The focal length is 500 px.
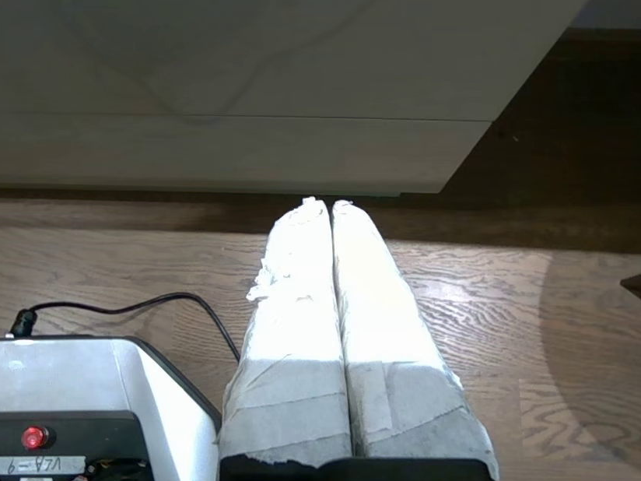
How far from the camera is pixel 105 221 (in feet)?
3.072

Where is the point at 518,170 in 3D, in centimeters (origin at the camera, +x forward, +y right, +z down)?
(100.9, 38.7, -13.8)

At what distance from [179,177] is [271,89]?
1.025 ft

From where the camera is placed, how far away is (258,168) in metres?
0.808

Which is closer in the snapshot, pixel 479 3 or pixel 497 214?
pixel 479 3

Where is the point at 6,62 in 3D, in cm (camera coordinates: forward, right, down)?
(53.8, -35.7, -20.2)

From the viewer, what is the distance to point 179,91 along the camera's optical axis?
1.938 feet

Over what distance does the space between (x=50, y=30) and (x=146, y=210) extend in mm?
489

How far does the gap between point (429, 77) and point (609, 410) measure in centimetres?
70.7

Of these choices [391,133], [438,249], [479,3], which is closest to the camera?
[479,3]

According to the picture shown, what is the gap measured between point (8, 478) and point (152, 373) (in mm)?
218

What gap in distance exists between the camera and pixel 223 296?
908 millimetres

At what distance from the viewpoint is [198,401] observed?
0.632 m

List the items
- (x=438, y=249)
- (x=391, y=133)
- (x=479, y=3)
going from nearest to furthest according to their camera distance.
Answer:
(x=479, y=3) → (x=391, y=133) → (x=438, y=249)

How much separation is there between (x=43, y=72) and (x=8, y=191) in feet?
1.643

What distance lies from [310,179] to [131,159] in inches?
11.68

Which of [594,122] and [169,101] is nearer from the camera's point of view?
[169,101]

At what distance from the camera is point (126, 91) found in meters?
0.588

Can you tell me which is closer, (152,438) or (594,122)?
(152,438)

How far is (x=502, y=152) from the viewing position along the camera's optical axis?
1017 mm

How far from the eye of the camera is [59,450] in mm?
592

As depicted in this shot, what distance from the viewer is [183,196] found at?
95.7cm

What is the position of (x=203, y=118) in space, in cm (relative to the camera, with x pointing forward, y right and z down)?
(65.8, -15.9, -16.3)
